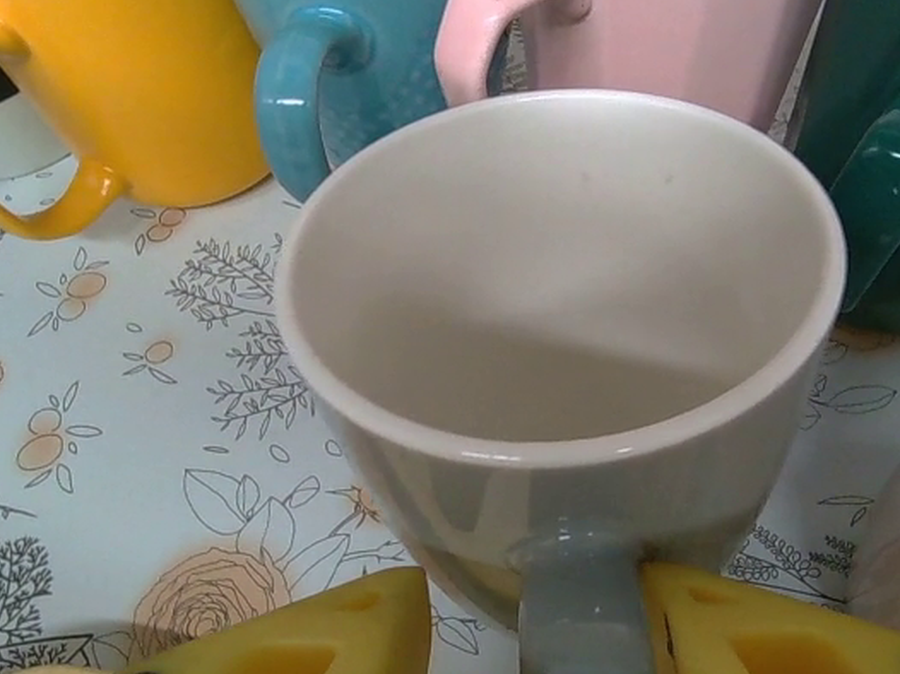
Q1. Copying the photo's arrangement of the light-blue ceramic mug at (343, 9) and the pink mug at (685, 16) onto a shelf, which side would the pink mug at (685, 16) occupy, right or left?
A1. Right.

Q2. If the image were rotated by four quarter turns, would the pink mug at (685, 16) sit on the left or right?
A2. Right.

